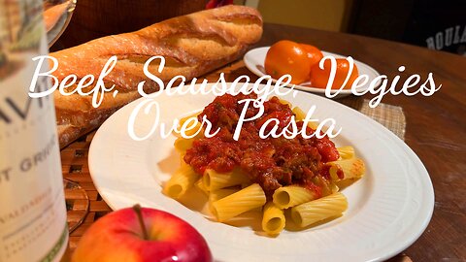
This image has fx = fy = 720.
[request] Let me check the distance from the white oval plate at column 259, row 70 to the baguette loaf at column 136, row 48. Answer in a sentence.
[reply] The distance is about 16.7 cm.
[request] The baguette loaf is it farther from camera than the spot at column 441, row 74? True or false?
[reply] false
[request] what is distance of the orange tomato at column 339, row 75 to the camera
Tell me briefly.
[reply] 82.2 cm.
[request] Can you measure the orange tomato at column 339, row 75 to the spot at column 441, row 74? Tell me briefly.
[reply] 18.7 cm or so.
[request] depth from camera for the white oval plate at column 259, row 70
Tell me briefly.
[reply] 85.7 cm.
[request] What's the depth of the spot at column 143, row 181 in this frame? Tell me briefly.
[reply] 59.9 cm.
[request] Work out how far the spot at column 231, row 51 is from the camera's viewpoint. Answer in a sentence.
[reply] It's about 88.4 cm away.
